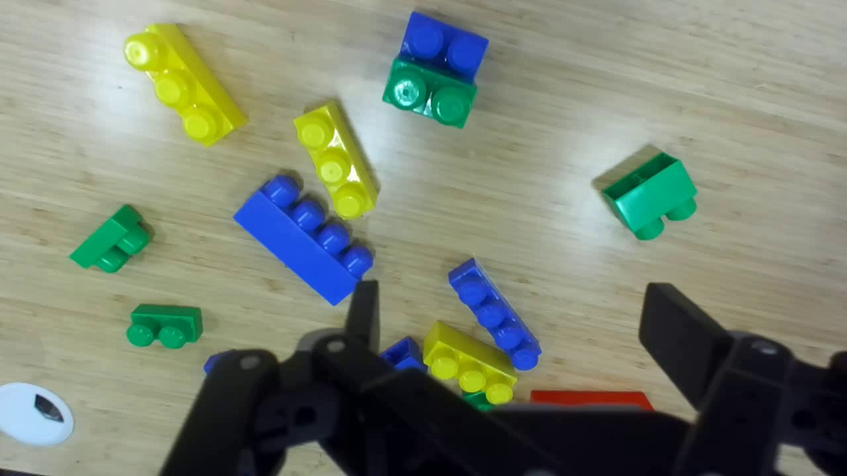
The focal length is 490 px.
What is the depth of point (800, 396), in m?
0.112
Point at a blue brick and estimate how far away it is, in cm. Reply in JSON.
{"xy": [442, 47], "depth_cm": 36.2}
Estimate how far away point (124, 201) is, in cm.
46.0
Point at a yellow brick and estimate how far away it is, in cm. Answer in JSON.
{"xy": [325, 136], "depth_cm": 38.3}
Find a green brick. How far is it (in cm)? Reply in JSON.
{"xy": [427, 93], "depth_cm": 34.0}
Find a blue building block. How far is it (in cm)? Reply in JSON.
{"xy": [331, 263], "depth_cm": 45.1}
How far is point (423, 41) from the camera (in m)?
0.351
